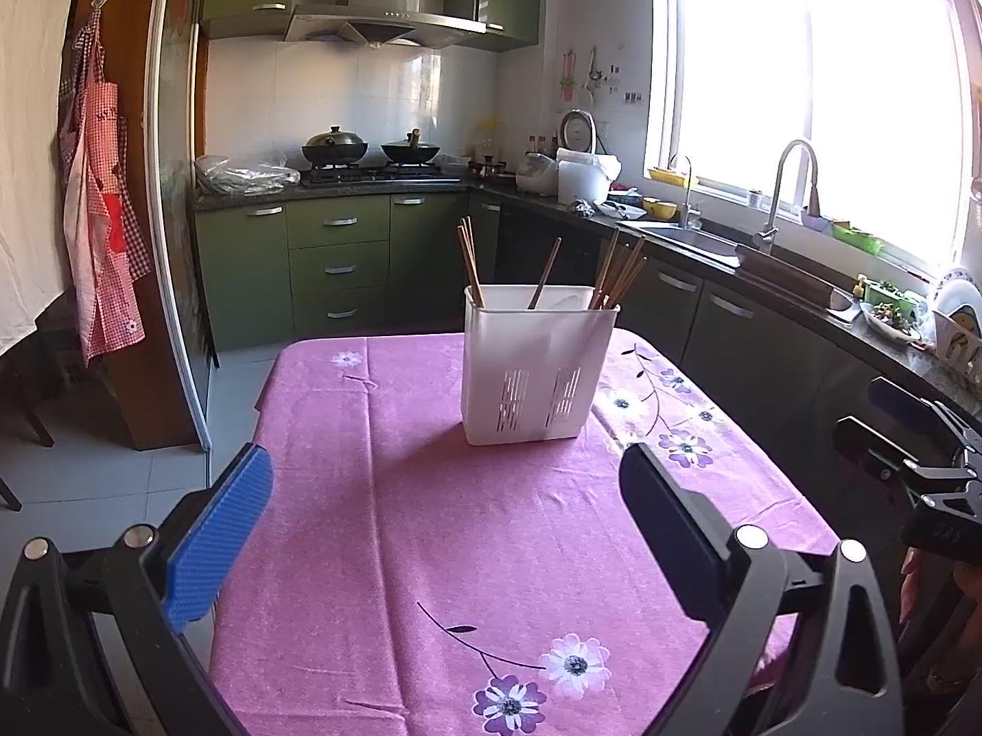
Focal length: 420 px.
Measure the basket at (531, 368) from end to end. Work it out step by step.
True size ≈ 15.3 cm
Edge pixels: (539, 439), (540, 297)
Apparent size = sqrt((540 - 539)^2 + (439 - 297)^2) = 142 px
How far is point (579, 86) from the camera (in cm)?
184.7
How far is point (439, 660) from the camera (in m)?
0.23
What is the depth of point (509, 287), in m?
0.42
